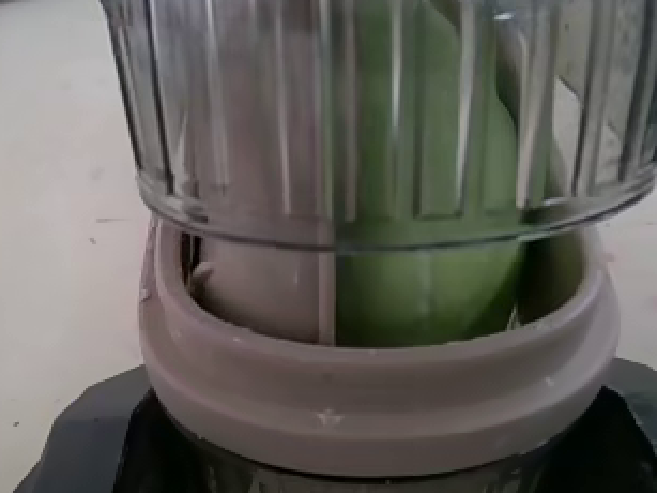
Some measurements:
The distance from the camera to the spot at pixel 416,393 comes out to 64 mm.
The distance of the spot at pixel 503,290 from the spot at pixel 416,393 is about 12 mm.
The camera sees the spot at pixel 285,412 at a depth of 65 mm.
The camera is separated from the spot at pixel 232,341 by 65 mm.
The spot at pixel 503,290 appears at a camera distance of 70 mm.
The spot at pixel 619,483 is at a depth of 73 mm.
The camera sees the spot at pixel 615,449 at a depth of 75 mm.
